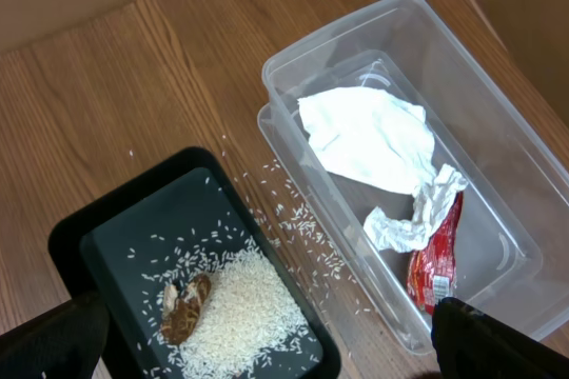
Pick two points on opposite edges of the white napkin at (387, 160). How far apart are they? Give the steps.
True size ≈ 19.3 cm
Edges: (343, 88), (432, 234)
Size in pixels = √((432 - 343)² + (234 - 88)²) = 171 px
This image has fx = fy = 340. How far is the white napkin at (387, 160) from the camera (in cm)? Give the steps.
Distance = focal length · true size / size in pixels = 340 · 19.3 / 171 = 38.4 cm
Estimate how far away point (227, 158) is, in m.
0.404
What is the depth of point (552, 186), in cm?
32.6
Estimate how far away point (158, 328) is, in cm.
35.2
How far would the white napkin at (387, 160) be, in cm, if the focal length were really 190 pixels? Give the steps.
Distance = focal length · true size / size in pixels = 190 · 19.3 / 171 = 21.4 cm
